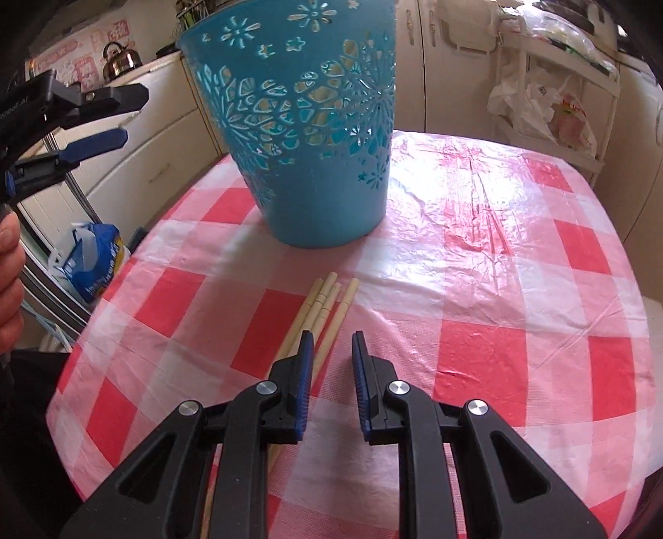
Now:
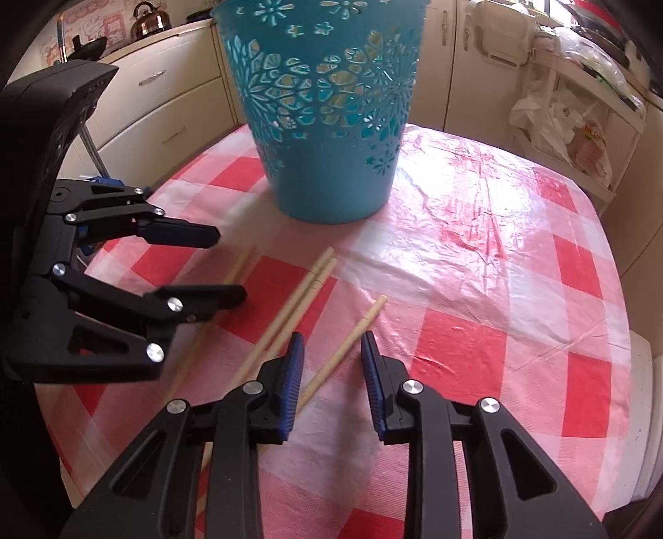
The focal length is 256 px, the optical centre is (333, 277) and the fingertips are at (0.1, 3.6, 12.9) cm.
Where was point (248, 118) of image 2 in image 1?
[230, 149]
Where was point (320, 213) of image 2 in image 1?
[318, 238]
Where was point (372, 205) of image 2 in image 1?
[370, 221]
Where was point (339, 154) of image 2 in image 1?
[329, 174]
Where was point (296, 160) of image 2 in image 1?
[286, 186]
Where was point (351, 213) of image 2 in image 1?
[350, 232]
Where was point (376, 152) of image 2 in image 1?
[367, 166]
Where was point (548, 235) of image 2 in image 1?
[548, 221]
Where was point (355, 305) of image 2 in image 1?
[369, 328]
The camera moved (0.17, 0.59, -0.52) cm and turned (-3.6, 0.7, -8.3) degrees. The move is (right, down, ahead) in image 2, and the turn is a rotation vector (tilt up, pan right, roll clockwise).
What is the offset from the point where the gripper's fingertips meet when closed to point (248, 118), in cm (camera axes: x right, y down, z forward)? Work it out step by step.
Match in image 1: (230, 149)
Lens distortion: too large to triangulate
Depth by eye: about 13.0 cm
Right of the camera: about -5.3 cm
Down from the camera: about -9.9 cm
From the fingertips = (right, down, depth) - fingertips = (-5.3, -9.9, 13.0) - (0.1, 3.6, 12.9) = (-5.4, -13.5, 0.1) cm
Is that point where the fingertips would close? no
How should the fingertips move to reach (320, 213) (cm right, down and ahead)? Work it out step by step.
Match in image 1: (318, 238)
Lens distortion: small
Corrected for the turn = (318, 238) rotated by (3.6, -0.7, 8.3) degrees = (322, 219)
Parallax in y = 219 - 213 = 6 px, too small to triangulate
Depth by eye: about 17.4 cm
Right of the camera: about -0.9 cm
Down from the camera: about -4.5 cm
From the fingertips = (right, down, depth) - fingertips = (-0.9, -4.5, 17.4) - (0.1, 3.6, 12.9) = (-1.0, -8.1, 4.5) cm
Is that point where the fingertips would close? no
